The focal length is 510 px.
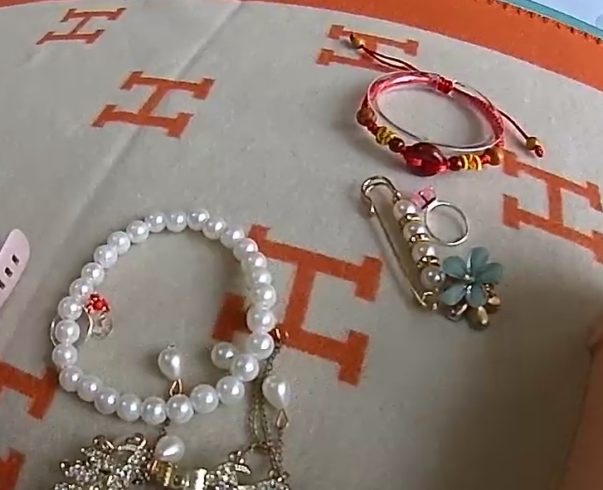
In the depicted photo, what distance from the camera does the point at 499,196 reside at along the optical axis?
18.6 centimetres

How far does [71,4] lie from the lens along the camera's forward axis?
0.300m

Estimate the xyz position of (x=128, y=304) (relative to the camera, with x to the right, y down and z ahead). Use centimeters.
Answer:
(-5.5, 1.8, 15.5)

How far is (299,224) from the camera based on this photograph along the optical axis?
0.571 ft

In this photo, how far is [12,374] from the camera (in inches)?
5.51

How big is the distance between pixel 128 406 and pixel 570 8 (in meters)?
0.392

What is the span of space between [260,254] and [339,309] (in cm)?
3.0

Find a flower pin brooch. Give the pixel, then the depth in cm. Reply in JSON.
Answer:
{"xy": [436, 266], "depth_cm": 15.9}

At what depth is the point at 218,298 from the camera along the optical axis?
0.157 meters

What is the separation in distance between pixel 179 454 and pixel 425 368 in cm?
7.5

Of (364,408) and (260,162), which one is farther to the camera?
(260,162)

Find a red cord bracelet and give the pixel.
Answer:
(430, 153)

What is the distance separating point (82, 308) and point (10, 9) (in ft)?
1.000

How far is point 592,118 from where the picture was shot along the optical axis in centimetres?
22.6

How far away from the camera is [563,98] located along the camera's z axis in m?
0.234

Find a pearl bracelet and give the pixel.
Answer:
(81, 383)

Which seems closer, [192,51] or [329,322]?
[329,322]

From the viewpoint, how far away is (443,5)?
0.286 m

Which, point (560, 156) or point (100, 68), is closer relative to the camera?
point (560, 156)

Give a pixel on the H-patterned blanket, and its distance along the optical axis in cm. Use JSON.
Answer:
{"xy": [337, 35], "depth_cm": 25.3}

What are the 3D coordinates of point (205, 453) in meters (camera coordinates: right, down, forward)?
(-0.026, 0.056, 0.126)
